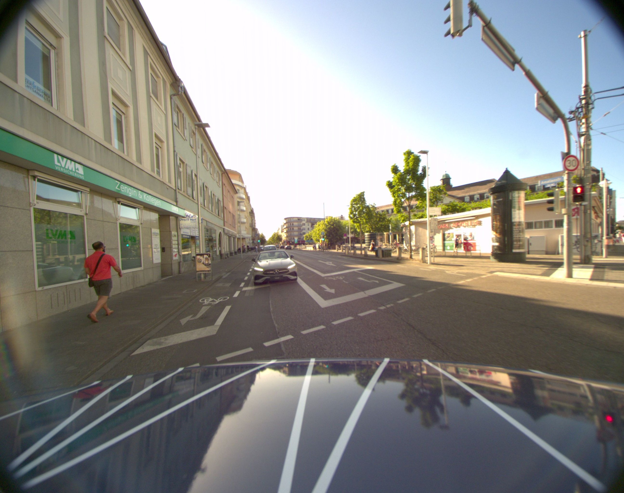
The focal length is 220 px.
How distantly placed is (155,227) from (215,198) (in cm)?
1404

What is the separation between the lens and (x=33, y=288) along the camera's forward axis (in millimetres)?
4681

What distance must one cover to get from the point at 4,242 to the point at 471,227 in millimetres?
27947

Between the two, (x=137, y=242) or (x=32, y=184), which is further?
(x=137, y=242)

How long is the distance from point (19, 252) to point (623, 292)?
14.4m

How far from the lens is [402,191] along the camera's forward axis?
1630 centimetres

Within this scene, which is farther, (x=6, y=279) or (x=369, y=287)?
(x=369, y=287)

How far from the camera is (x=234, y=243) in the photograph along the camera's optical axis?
120 feet

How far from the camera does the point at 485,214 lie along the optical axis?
19.9 metres

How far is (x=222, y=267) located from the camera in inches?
669

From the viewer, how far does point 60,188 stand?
17.4 ft

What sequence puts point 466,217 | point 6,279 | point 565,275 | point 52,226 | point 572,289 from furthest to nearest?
1. point 466,217
2. point 565,275
3. point 572,289
4. point 52,226
5. point 6,279

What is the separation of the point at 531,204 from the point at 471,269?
1027 cm

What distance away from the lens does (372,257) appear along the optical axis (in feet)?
66.6

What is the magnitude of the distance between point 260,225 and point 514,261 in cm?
5295

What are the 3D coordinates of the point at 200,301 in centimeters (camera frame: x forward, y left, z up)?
(714, 368, -169)

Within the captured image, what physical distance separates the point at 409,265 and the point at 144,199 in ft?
45.9

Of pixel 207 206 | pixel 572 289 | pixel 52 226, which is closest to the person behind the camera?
pixel 52 226

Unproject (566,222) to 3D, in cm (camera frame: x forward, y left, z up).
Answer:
(1502, -1736, 183)

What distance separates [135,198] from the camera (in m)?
7.85

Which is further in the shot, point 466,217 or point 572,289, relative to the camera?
point 466,217

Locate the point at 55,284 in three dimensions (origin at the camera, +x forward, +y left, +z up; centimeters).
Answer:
(526, 620, -86)

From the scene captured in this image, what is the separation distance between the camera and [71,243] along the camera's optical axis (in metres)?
5.73
